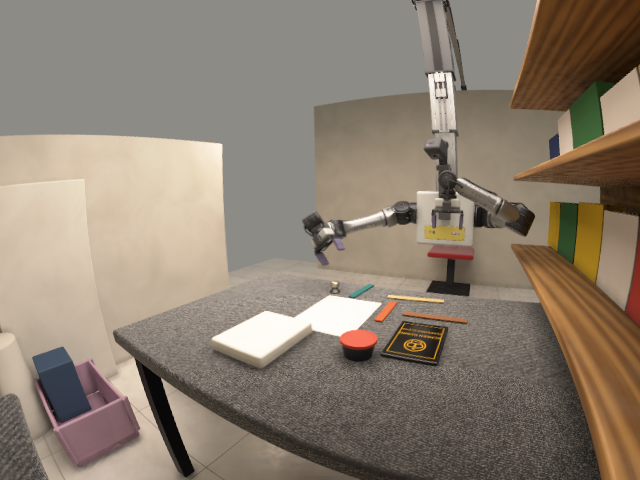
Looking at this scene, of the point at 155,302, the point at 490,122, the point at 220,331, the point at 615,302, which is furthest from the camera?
the point at 490,122

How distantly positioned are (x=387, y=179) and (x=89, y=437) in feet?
12.574

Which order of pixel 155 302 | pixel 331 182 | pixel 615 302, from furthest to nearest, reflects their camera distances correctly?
pixel 331 182, pixel 155 302, pixel 615 302

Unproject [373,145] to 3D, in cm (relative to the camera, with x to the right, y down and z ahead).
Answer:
(70.0, -123.6, 376.0)

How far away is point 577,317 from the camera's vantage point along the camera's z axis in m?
0.473

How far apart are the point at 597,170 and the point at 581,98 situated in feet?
1.517

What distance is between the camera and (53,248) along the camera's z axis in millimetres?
1240

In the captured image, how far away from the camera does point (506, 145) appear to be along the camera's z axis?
2.929 metres

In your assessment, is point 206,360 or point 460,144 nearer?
point 206,360

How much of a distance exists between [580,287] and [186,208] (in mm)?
2476

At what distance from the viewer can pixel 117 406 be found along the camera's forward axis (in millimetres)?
1002

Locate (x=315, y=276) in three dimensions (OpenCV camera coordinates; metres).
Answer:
(-0.061, 0.493, 4.038)

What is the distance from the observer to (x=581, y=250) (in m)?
0.782

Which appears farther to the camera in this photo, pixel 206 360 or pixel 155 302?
pixel 155 302

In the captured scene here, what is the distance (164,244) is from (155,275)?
0.247m

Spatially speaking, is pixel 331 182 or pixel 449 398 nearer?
pixel 449 398

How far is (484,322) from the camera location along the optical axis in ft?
2.781

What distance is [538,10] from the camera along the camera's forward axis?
0.422m

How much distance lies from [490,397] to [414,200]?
332.7cm

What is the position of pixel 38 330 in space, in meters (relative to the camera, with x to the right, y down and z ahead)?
(-1.615, 0.519, 1.129)

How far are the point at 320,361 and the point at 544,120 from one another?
366.1 cm

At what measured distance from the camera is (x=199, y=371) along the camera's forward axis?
64.0cm

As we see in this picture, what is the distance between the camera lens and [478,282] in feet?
10.960
